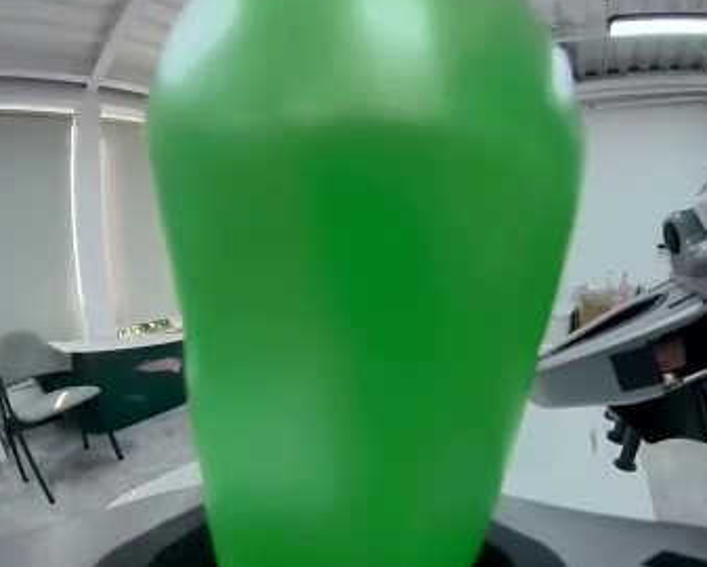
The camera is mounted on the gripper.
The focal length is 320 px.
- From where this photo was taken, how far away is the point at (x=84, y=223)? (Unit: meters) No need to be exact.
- 2.0 metres
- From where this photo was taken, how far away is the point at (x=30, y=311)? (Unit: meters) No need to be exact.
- 1.7 metres
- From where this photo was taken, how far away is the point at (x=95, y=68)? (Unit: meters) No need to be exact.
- 1.8 metres
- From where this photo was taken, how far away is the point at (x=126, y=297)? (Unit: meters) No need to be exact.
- 2.4 metres
